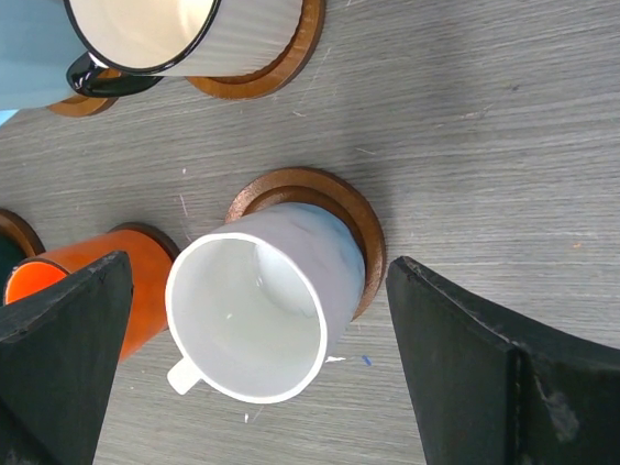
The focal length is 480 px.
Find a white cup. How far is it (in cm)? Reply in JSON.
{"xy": [185, 3], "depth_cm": 29.0}
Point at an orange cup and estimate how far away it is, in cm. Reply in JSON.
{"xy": [135, 239], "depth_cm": 34.2}
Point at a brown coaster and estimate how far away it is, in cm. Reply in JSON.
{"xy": [291, 185], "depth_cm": 29.8}
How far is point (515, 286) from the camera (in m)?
0.26
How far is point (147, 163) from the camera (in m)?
0.35
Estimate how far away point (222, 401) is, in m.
0.37
